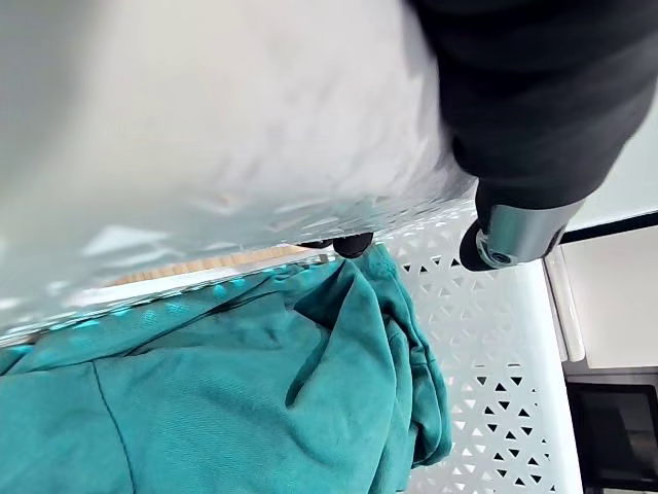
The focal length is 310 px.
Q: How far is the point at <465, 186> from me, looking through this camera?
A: 2.8 inches
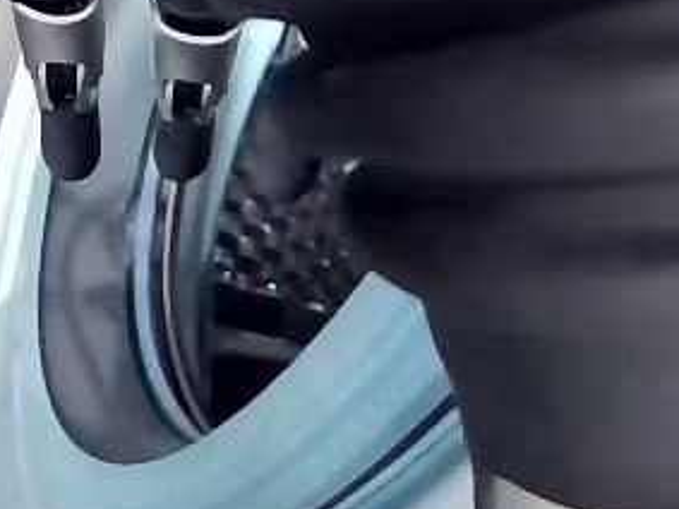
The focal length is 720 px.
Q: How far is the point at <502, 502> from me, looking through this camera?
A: 2.7 inches
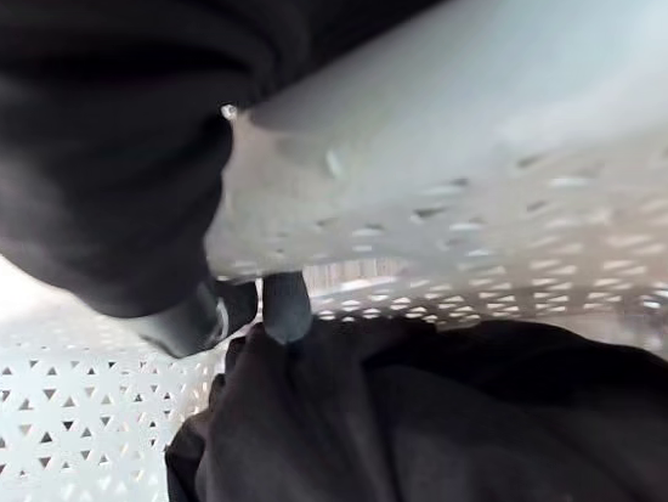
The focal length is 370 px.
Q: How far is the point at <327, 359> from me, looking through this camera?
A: 5.6 inches
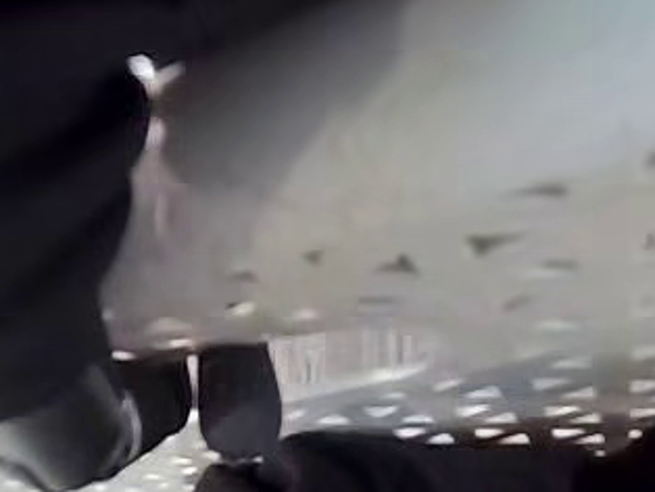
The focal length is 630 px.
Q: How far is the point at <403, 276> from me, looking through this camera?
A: 3.3 inches
